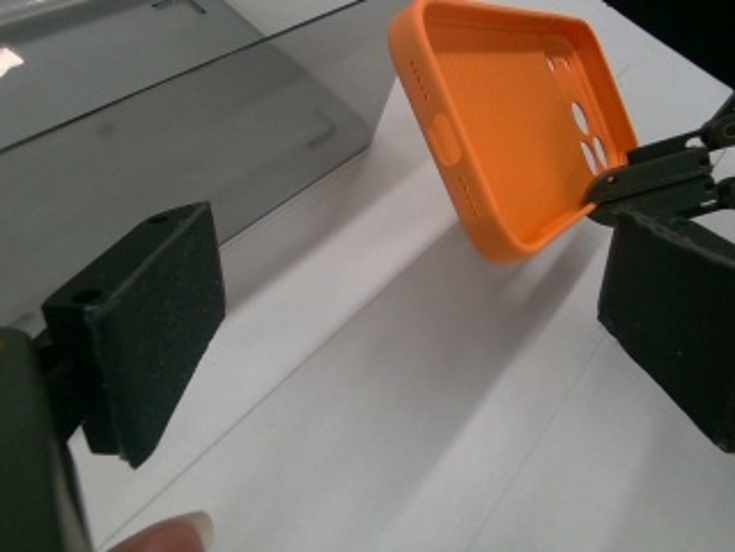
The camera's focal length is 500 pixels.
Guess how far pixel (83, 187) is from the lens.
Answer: Close to 0.131 m.
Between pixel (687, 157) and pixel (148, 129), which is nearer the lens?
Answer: Going with pixel (148, 129).
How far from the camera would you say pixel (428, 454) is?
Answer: That's 0.196 m.
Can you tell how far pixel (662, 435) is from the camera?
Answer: I'd say 0.224 m.
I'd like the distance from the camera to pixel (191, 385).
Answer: It's about 0.188 m away.
